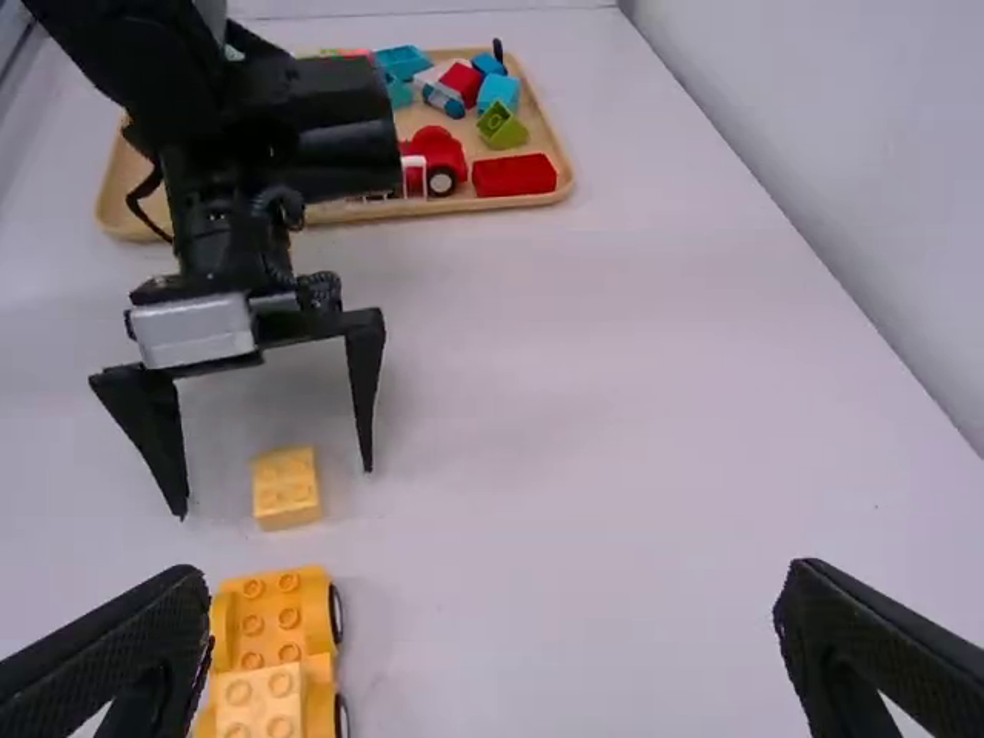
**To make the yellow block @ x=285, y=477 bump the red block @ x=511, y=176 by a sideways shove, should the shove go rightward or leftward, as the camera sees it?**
rightward

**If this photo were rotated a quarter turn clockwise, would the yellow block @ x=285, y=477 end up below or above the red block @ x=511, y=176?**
above

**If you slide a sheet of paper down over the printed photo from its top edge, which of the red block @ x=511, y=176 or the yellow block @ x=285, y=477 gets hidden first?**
the red block

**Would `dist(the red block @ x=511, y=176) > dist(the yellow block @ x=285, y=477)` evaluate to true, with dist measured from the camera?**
yes

